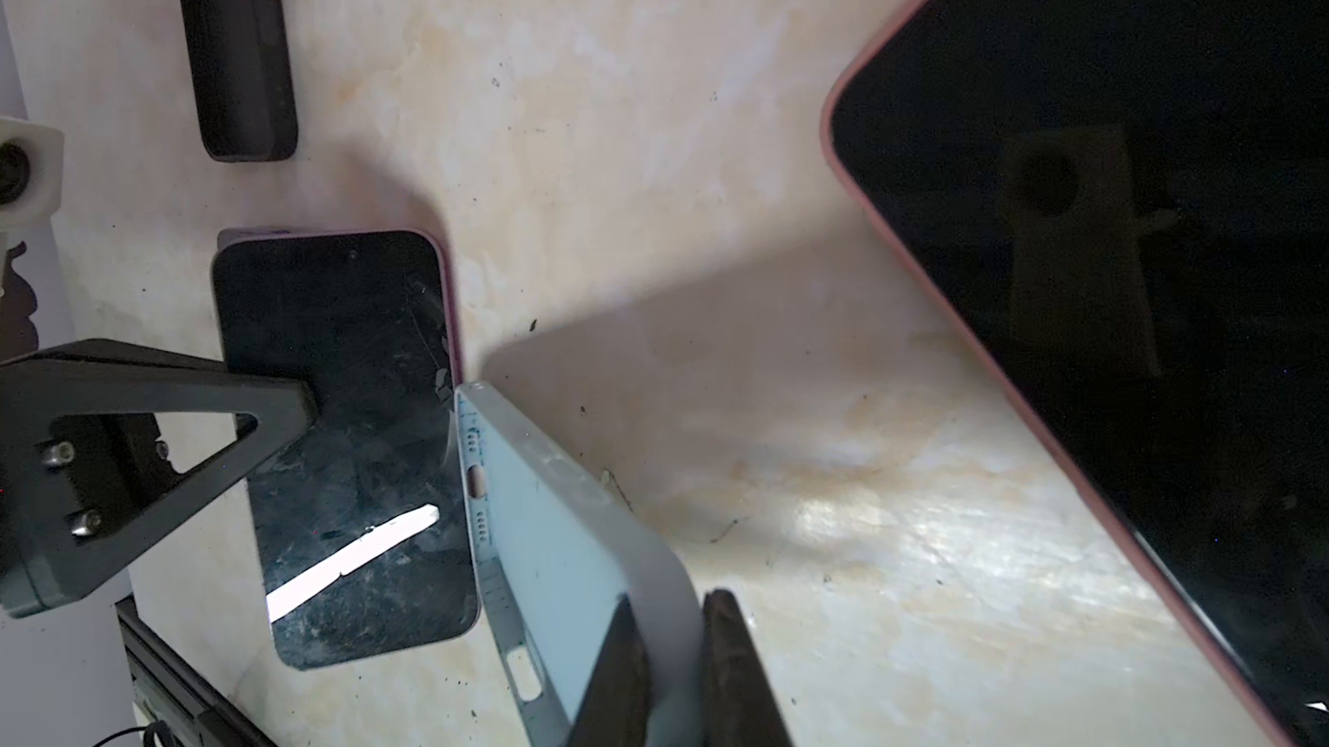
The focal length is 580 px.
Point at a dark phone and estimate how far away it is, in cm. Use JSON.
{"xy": [331, 307], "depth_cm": 20.0}
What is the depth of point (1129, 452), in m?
0.099
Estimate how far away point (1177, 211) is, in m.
0.091
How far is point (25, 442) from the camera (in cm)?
16.4
